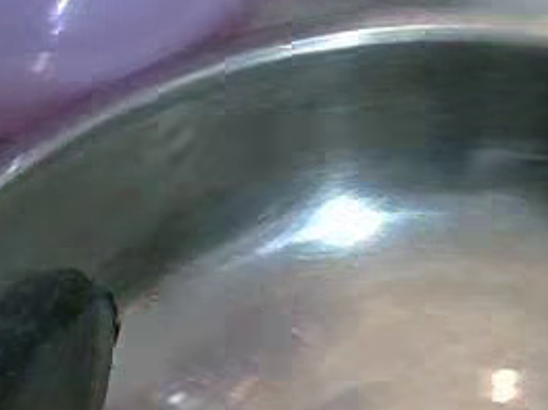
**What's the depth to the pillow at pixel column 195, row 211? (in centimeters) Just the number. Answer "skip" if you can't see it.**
skip

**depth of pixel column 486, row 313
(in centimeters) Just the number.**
13.1

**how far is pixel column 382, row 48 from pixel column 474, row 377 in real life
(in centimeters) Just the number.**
5.2

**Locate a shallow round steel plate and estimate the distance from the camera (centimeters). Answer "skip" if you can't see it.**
column 461, row 406, 12.3 cm

